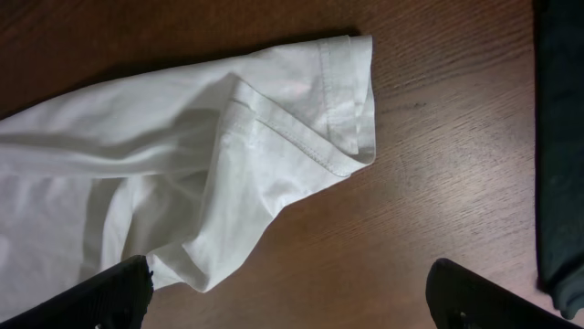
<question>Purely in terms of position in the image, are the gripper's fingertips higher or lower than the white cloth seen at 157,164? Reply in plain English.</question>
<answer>In the image, the gripper's fingertips appear lower than the white cloth seen at 157,164.</answer>
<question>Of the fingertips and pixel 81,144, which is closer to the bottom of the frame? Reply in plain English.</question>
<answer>The fingertips are nearer the bottom of the frame than pixel 81,144.</answer>
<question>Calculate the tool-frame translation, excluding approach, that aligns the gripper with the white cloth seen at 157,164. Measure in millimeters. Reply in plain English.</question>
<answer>The sideways and vertical offset from the gripper's axis to the white cloth seen at 157,164 is 106 millimeters left and 27 millimeters down.</answer>
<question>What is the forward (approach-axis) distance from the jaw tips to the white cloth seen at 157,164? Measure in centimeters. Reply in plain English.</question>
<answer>The axial distance from the jaws to the white cloth seen at 157,164 is 14.2 centimeters.</answer>
